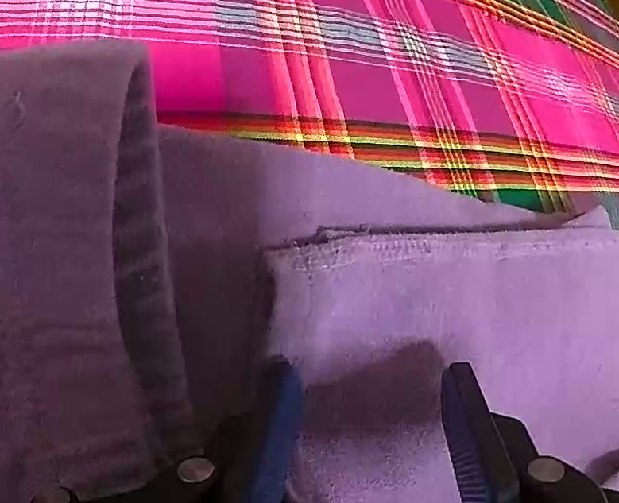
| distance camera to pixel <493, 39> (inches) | 10.5 |
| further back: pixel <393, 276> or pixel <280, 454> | pixel <393, 276> |
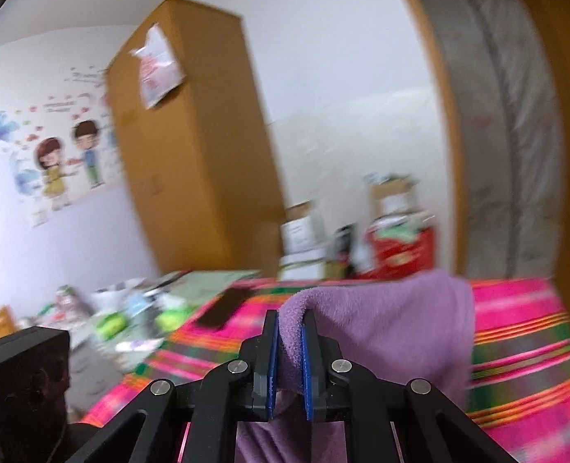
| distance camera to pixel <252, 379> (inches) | 2.9 |
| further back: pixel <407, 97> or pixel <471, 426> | pixel <407, 97> |
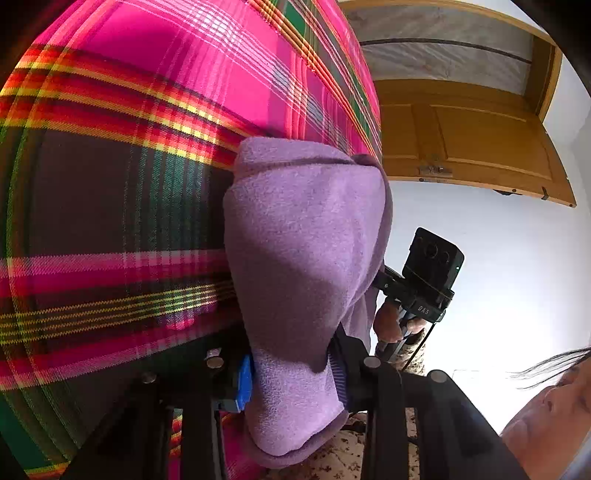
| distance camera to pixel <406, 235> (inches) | 45.4 |
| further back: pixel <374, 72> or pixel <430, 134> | pixel <374, 72> |
